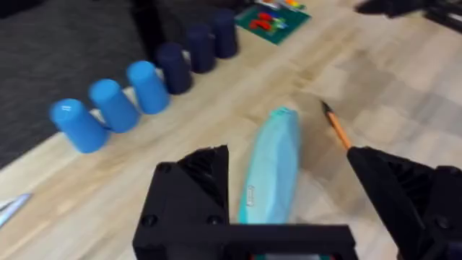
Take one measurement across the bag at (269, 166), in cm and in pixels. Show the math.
True size ≈ 9.1 cm
Edges: (249, 162), (297, 172)
Apparent size = sqrt((297 - 249)^2 + (172 - 162)^2) = 49 px
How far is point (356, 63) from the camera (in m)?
0.656
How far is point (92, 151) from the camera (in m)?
0.551
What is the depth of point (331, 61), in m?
0.665
